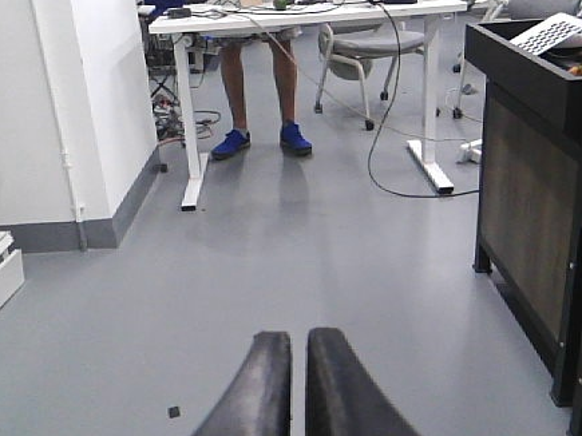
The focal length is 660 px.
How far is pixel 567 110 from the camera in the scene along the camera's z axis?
4.082 feet

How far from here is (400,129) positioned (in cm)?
359.5

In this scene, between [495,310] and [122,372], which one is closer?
[122,372]

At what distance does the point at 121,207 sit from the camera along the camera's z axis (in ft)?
8.205

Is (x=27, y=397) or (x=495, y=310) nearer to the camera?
(x=27, y=397)

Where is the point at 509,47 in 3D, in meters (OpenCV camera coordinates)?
(0.501, -0.393, 1.528)

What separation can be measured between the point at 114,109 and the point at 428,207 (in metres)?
1.264

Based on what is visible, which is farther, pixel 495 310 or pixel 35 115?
pixel 35 115

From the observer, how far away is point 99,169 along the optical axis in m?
2.306

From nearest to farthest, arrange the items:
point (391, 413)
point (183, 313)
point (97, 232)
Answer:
point (391, 413), point (183, 313), point (97, 232)

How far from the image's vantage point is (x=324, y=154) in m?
3.259

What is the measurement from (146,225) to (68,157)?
1.405ft

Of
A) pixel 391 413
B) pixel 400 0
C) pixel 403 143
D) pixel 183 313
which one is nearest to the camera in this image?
pixel 391 413

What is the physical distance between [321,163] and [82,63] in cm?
130.0

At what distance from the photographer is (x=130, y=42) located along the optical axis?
2.762 m

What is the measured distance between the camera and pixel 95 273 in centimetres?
223.5

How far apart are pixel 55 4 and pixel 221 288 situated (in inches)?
40.54

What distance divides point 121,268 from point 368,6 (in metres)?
1.354

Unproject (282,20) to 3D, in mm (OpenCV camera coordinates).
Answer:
(-30, -731, 2449)

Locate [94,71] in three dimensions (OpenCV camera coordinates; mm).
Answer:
(-677, -505, 2290)

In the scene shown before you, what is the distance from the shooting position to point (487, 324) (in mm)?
1824

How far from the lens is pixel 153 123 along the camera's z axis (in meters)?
3.100

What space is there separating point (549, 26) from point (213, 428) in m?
1.862
